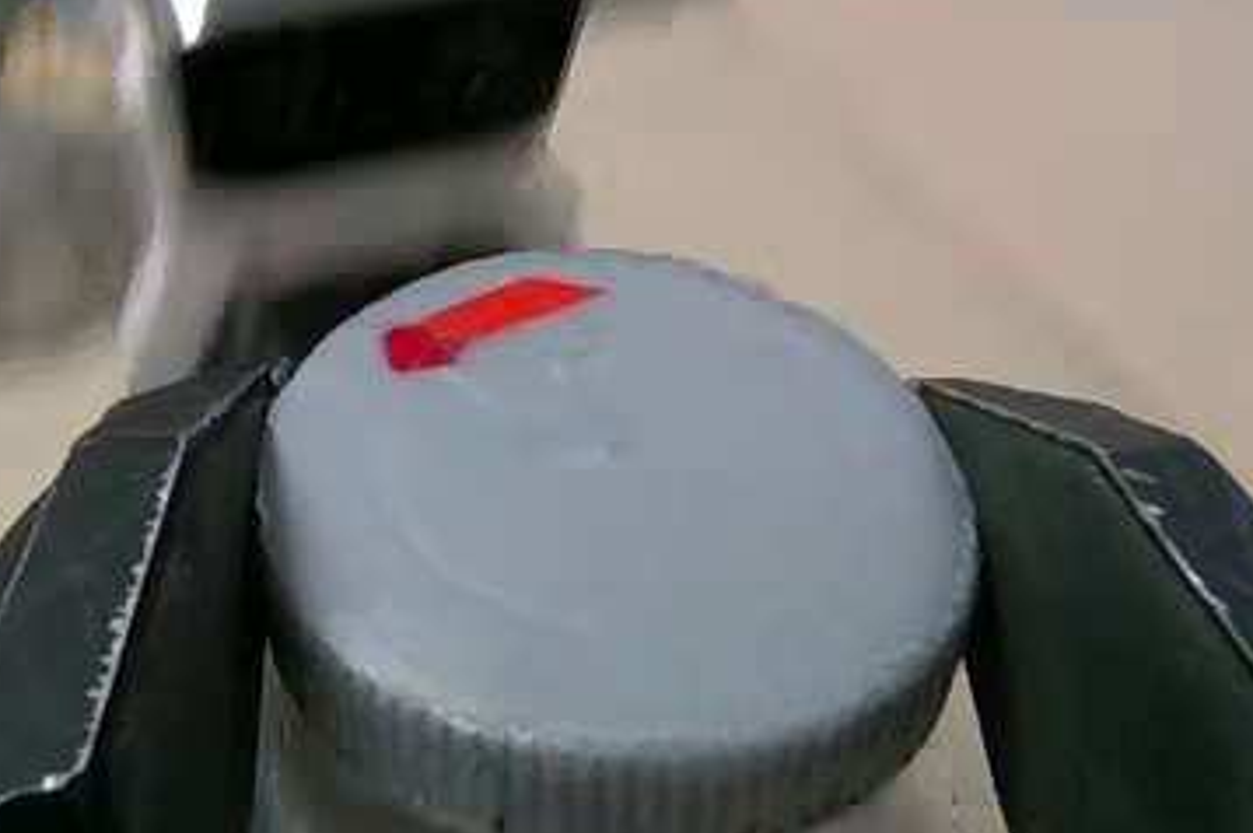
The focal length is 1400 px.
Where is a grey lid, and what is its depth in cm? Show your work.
Position in the image: (624, 579)
Edges: (267, 556), (974, 556)
Size in pixels = 974 - 267 = 707 px
True size: about 4.3 cm
Distance from the camera = focal length * true size / size in pixels = 1400 * 4.3 / 707 = 8.5 cm
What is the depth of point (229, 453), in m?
0.088
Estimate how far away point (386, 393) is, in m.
0.095
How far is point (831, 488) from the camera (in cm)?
8.9
